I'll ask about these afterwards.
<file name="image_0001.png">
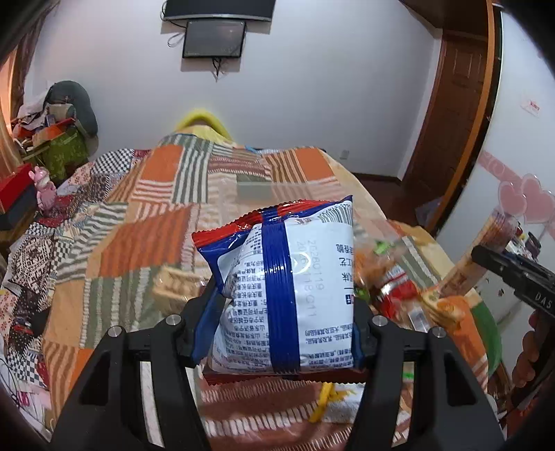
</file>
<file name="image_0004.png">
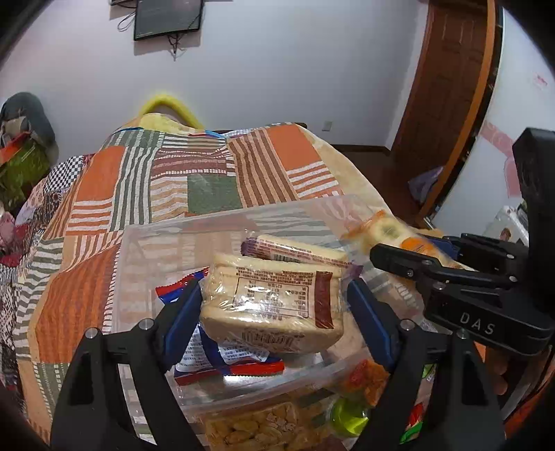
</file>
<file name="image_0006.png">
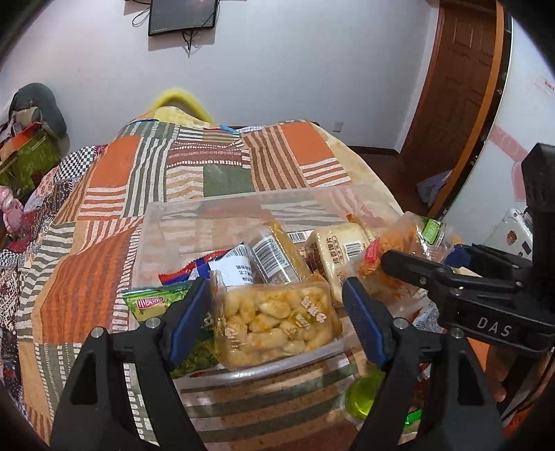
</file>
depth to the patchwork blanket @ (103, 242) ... 23.6 centimetres
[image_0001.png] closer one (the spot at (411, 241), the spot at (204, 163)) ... The spot at (411, 241)
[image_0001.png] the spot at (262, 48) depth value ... 110.8 centimetres
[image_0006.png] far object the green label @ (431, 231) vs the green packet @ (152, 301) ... The green label
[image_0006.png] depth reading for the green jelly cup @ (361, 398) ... 11.6 centimetres
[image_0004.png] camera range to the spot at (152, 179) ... 39.4 centimetres
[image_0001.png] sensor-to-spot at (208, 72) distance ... 113.0 centimetres
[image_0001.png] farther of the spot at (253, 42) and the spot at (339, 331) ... The spot at (253, 42)
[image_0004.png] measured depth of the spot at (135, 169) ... 41.4 centimetres
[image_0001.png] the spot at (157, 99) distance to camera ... 113.8 centimetres
